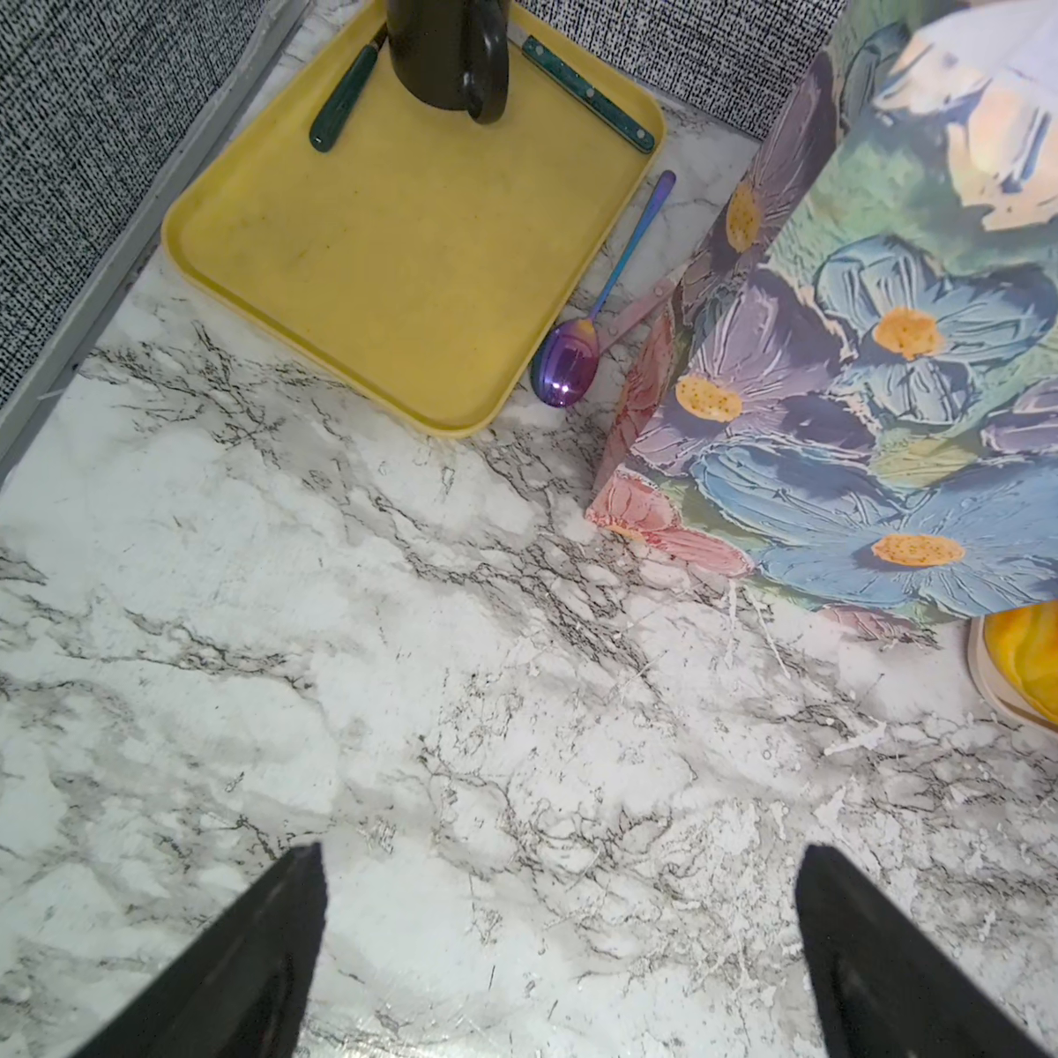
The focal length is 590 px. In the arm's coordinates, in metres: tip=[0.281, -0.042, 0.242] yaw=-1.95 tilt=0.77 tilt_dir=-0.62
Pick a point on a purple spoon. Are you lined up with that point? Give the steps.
Purple spoon: pixel (566, 362)
Spot straight below the gripper: (456, 762)
Gap right in the image: about 0.058 m
Gap up in the image: about 0.221 m
Image right, in the arm's axes = (cos(yaw), sin(yaw)) = (cos(-1.95), sin(-1.95)) = (-0.370, -0.929)
Image up, in the arm's axes = (-sin(yaw), cos(yaw)) = (0.929, -0.370)
Move = gap right * image right + gap up * image up = 0.058 * (-0.370, -0.929) + 0.221 * (0.929, -0.370) = (0.184, -0.136) m
Goal = tip + move = (0.281, -0.042) + (0.184, -0.136) = (0.465, -0.178) m
Distance to move = sqrt(0.184^2 + (-0.136)^2) = 0.229 m
Lined up (within 0.02 m)? 0.229 >= 0.02, so no
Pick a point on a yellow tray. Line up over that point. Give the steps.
Yellow tray: pixel (401, 249)
Spot straight below the gripper: (456, 762)
Gap right in the image: about -0.047 m
Gap up in the image: about 0.293 m
Image right, in the arm's axes = (cos(yaw), sin(yaw)) = (cos(-1.95), sin(-1.95)) = (-0.370, -0.929)
Image up, in the arm's axes = (-sin(yaw), cos(yaw)) = (0.929, -0.370)
Move = gap right * image right + gap up * image up = -0.047 * (-0.370, -0.929) + 0.293 * (0.929, -0.370) = (0.290, -0.065) m
Goal = tip + move = (0.281, -0.042) + (0.290, -0.065) = (0.571, -0.107) m
Distance to move = sqrt(0.290^2 + (-0.065)^2) = 0.297 m
Lined up before the move (within 0.02 m)? 0.297 >= 0.02, so no
